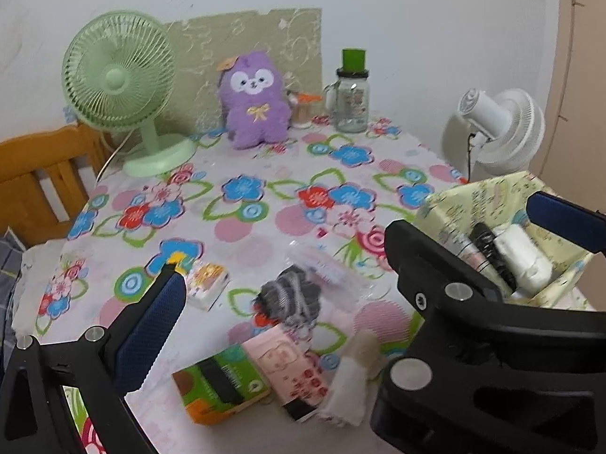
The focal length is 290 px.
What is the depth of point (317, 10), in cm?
60.0
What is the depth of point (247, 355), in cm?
22.8
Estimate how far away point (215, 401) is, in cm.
17.8
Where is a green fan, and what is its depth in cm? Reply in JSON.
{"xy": [118, 64], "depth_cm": 35.5}
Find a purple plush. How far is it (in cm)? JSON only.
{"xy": [252, 98], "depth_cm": 56.6}
